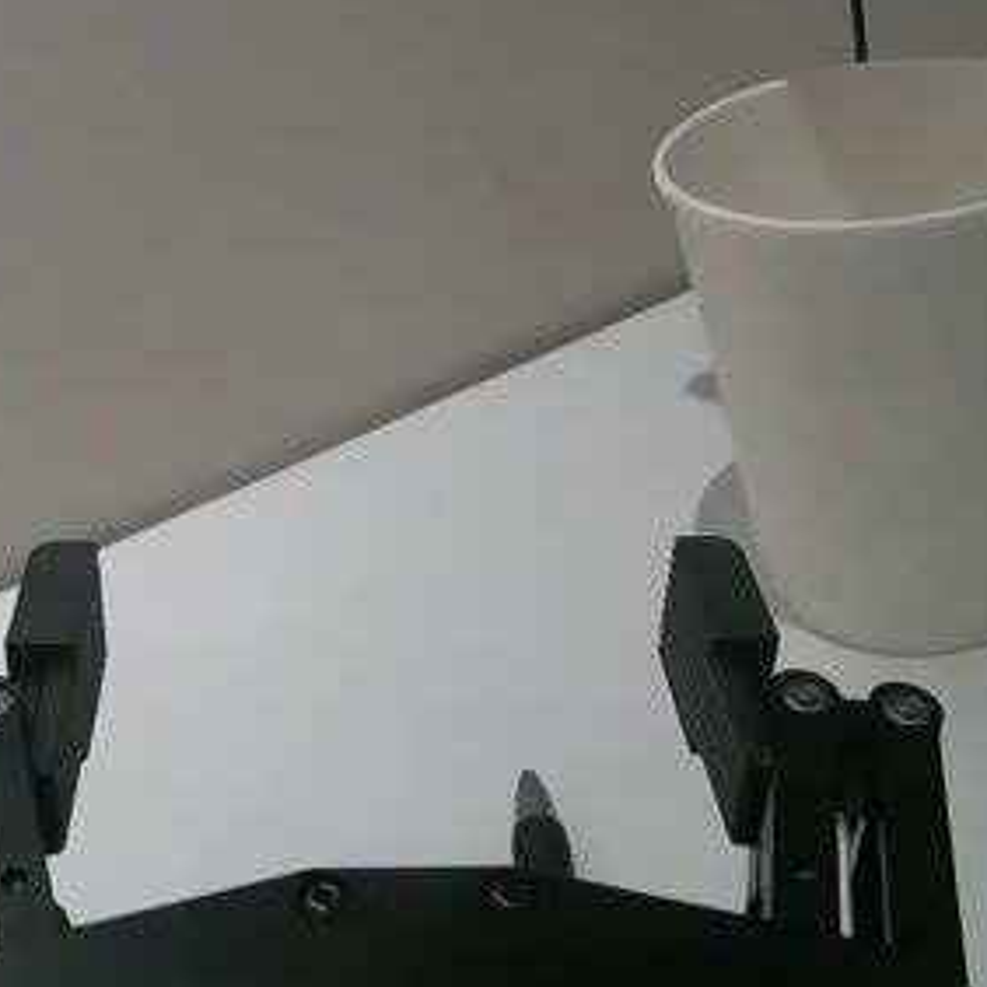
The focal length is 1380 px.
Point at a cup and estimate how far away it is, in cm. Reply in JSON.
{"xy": [925, 505], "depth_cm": 28.0}
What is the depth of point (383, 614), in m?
0.363
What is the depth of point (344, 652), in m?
0.353
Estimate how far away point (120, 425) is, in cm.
42.2
